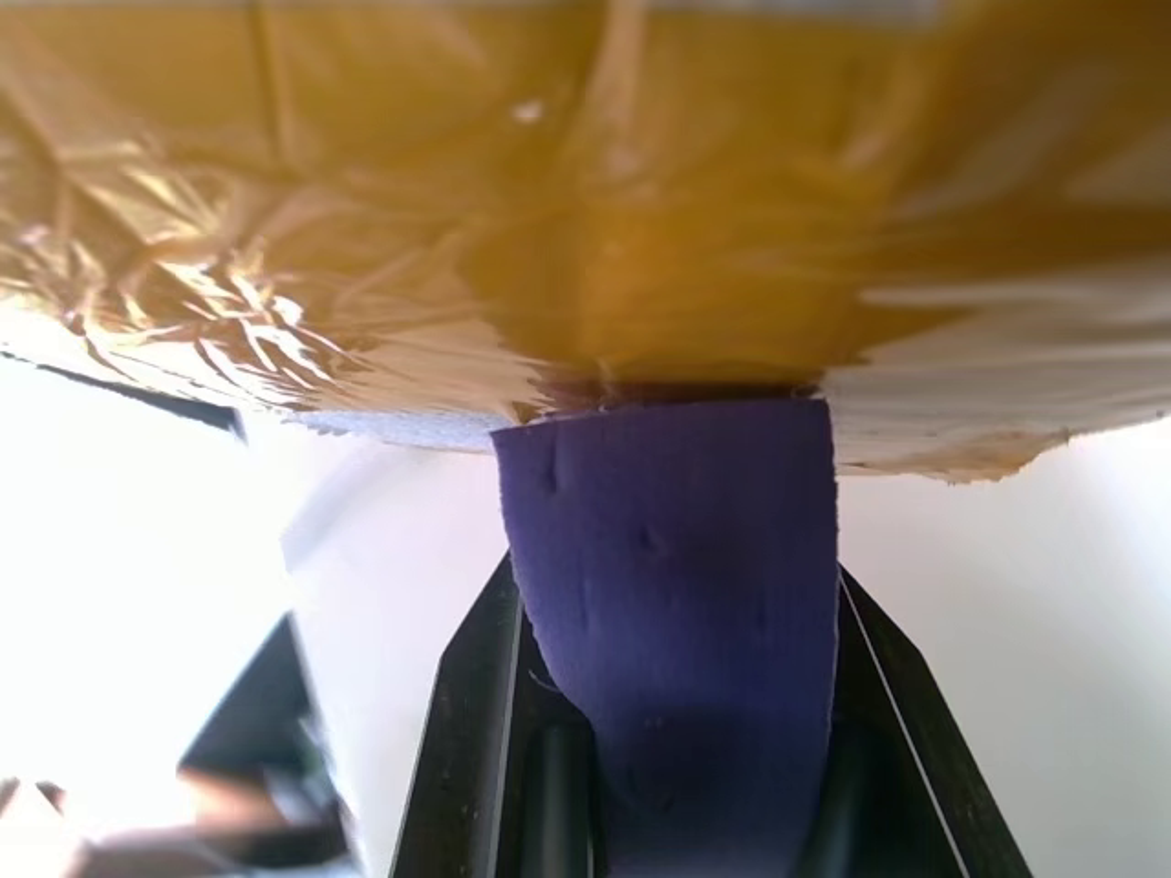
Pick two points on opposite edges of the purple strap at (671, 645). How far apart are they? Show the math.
Real size: about 2.4 cm
Edge pixels: (544, 656), (835, 632)
Apparent size = sqrt((835 - 544)^2 + (656 - 632)^2) = 292 px
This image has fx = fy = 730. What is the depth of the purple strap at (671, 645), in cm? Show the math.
Depth = focal length * real size / apparent size = 730 * 2.4 / 292 = 6.0 cm
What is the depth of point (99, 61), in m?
0.038
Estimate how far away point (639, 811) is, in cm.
6.3
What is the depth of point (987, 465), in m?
0.088
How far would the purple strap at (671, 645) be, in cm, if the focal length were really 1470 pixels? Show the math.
Depth = focal length * real size / apparent size = 1470 * 2.4 / 292 = 12.1 cm
